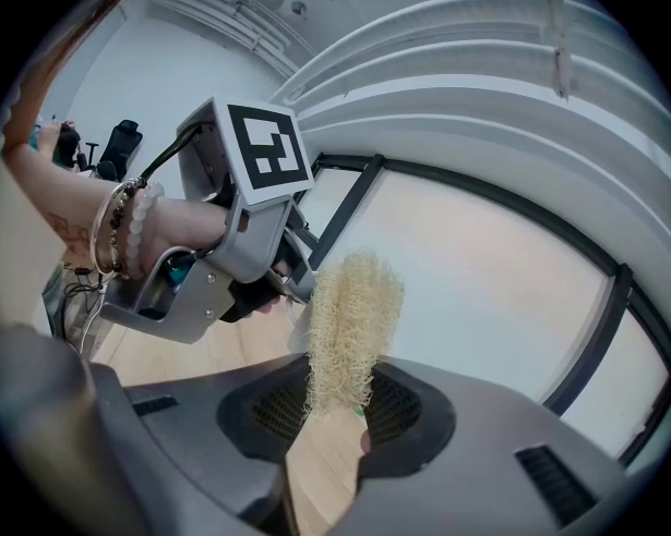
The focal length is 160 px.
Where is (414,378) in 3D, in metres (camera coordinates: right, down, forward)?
(0.039, 0.055, 0.068)

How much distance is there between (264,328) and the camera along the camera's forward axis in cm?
46.4

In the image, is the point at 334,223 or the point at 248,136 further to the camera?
the point at 334,223

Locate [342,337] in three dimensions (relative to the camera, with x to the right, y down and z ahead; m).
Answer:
(0.004, 0.041, 0.093)

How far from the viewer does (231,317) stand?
0.456 ft

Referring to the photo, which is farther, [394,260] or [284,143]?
[394,260]

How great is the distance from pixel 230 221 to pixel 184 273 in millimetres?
48

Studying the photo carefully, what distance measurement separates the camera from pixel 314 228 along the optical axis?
1504 mm

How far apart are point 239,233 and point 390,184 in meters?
1.286

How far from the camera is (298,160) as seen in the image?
4.02 inches

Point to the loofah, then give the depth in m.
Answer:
[351,325], 0.094 m

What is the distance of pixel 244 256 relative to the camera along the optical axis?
0.275 ft

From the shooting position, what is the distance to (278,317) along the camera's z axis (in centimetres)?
55.1

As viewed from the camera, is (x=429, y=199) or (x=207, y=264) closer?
(x=207, y=264)

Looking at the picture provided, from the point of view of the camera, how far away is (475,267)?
666 millimetres

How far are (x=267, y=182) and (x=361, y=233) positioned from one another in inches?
44.45

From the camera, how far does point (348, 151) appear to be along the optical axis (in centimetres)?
138.0

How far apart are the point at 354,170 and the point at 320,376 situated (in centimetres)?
159.0
